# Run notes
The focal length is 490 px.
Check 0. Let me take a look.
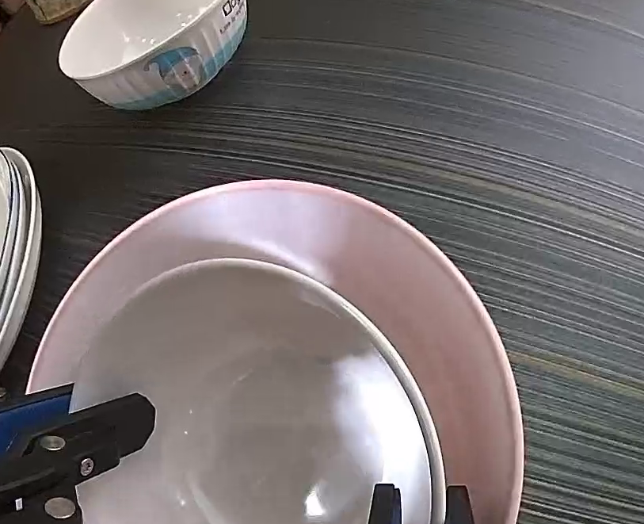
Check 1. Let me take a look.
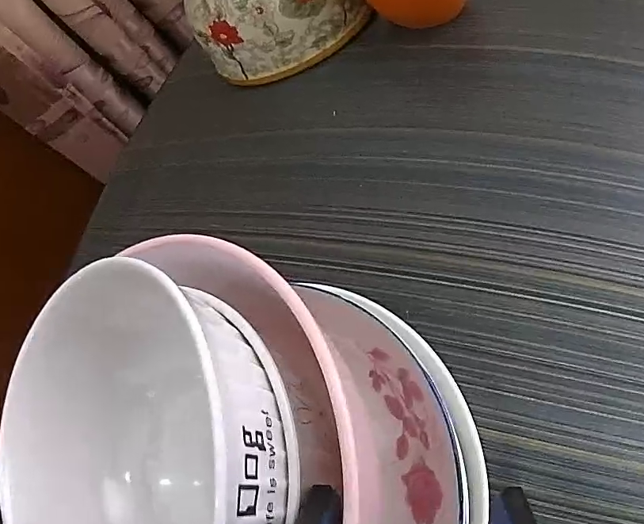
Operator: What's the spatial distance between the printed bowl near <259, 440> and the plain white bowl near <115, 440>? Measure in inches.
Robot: 3.3 inches
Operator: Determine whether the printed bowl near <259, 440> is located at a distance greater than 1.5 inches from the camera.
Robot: yes
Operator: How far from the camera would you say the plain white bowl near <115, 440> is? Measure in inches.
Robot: 6.0 inches
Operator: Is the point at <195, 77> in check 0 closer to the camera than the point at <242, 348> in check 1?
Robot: no
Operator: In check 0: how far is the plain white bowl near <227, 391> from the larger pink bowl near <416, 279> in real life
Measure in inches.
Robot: 3.0 inches
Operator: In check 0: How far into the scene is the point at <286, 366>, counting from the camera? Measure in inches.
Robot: 6.3 inches
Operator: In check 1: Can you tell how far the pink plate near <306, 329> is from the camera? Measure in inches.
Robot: 4.4 inches
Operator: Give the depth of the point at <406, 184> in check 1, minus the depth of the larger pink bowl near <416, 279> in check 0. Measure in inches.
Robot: 4.2 inches
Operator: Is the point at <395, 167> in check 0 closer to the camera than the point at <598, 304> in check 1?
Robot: no
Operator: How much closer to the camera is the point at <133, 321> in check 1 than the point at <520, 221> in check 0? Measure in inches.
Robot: 2.6 inches
